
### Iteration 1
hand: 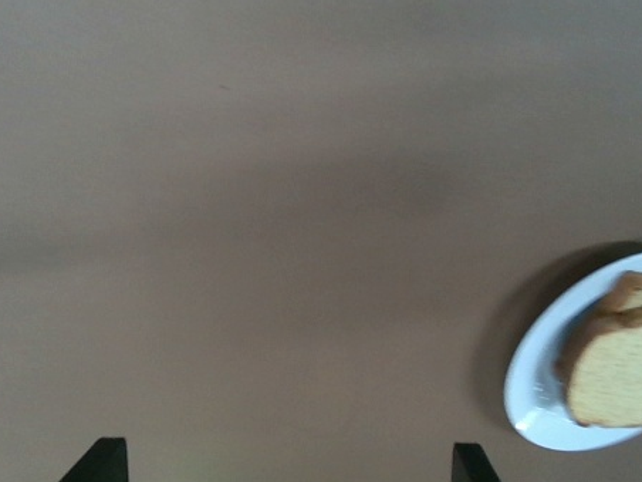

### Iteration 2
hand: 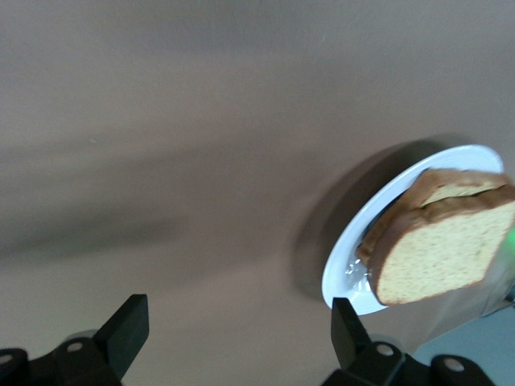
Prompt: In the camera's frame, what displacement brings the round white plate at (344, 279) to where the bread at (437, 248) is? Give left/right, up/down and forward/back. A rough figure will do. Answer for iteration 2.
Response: Right: 73mm, up: 37mm, back: 38mm.


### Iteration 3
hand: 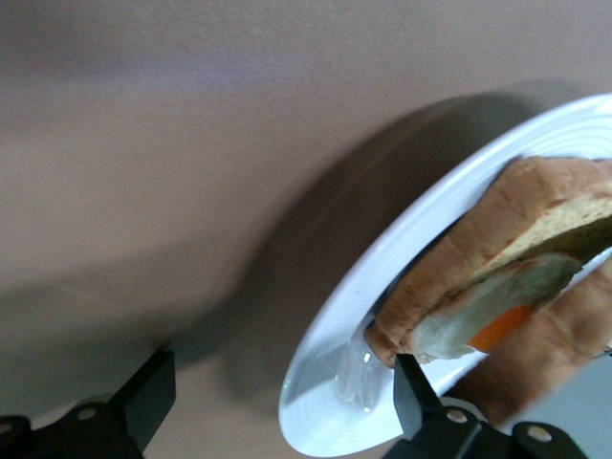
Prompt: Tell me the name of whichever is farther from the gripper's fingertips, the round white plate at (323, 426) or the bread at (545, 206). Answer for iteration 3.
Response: The bread.

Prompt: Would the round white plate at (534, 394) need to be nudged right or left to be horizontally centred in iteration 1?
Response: Left.

